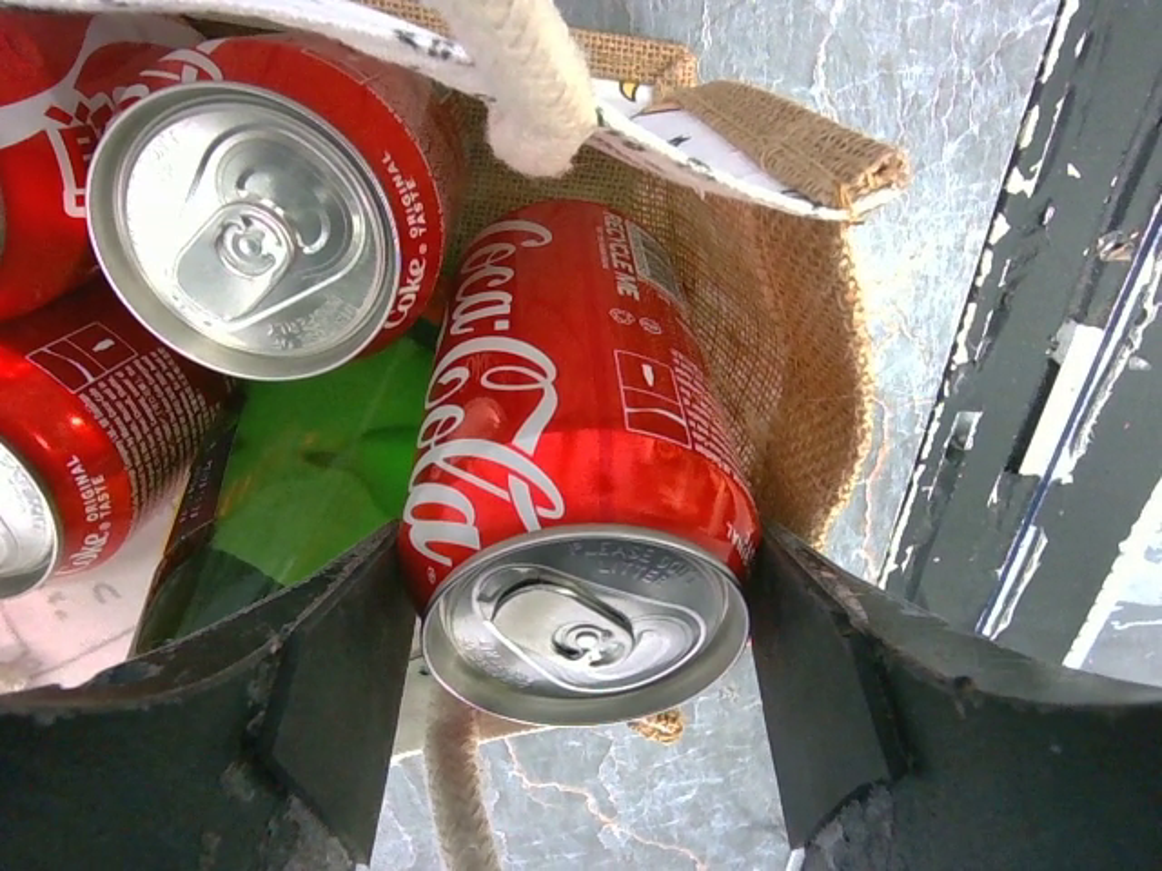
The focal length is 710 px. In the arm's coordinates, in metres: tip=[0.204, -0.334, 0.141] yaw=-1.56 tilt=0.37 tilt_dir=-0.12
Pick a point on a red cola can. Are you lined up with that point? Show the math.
Red cola can: pixel (578, 536)
Going straight down, the gripper lands at: (581, 525)
Error right in the picture ≈ -0.002 m
Error up in the picture ≈ 0.025 m
Picture right, in the arm's axes = (cos(yaw), sin(yaw)) = (cos(-1.56), sin(-1.56)) = (0.011, -1.000)
Picture up, in the arm's axes = (-sin(yaw), cos(yaw)) = (1.000, 0.011)
Move = error right × picture right + error up × picture up = -0.002 × (0.011, -1.000) + 0.025 × (1.000, 0.011) = (0.025, 0.002) m
Target = tip + move = (0.204, -0.334) + (0.025, 0.002) = (0.229, -0.332) m
Distance to move = √(0.025² + 0.002²) = 0.025 m
Lined up (within 0.02 m)? 0.025 ≥ 0.02, so no
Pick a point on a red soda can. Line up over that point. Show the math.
Red soda can: pixel (106, 412)
Going straight down, the gripper lands at: (581, 525)
Error right in the picture ≈ -0.106 m
Error up in the picture ≈ 0.017 m
Picture right, in the arm's axes = (cos(yaw), sin(yaw)) = (cos(-1.56), sin(-1.56)) = (0.011, -1.000)
Picture up, in the arm's axes = (-sin(yaw), cos(yaw)) = (1.000, 0.011)
Move = error right × picture right + error up × picture up = -0.106 × (0.011, -1.000) + 0.017 × (1.000, 0.011) = (0.016, 0.106) m
Target = tip + move = (0.204, -0.334) + (0.016, 0.106) = (0.220, -0.228) m
Distance to move = √(0.016² + 0.106²) = 0.107 m
Lined up already (within 0.02 m)? 0.107 ≥ 0.02, so no
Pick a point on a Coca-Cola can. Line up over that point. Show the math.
Coca-Cola can: pixel (273, 195)
Going straight down, the gripper lands at: (581, 525)
Error right in the picture ≈ -0.052 m
Error up in the picture ≈ 0.067 m
Picture right, in the arm's axes = (cos(yaw), sin(yaw)) = (cos(-1.56), sin(-1.56)) = (0.011, -1.000)
Picture up, in the arm's axes = (-sin(yaw), cos(yaw)) = (1.000, 0.011)
Move = error right × picture right + error up × picture up = -0.052 × (0.011, -1.000) + 0.067 × (1.000, 0.011) = (0.066, 0.053) m
Target = tip + move = (0.204, -0.334) + (0.066, 0.053) = (0.270, -0.281) m
Distance to move = √(0.066² + 0.053²) = 0.085 m
Lined up already (within 0.02 m)? 0.085 ≥ 0.02, so no
